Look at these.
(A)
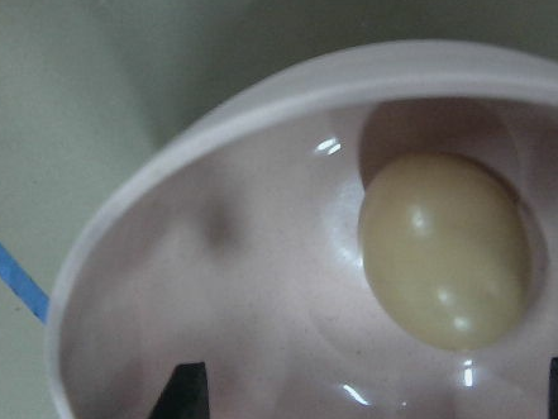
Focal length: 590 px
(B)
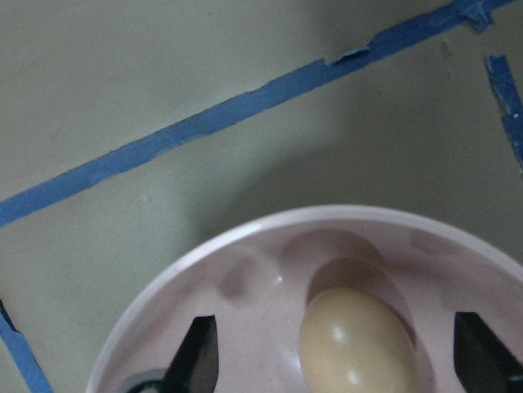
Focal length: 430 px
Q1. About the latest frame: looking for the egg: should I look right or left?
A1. Right

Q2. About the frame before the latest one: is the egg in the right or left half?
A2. Right

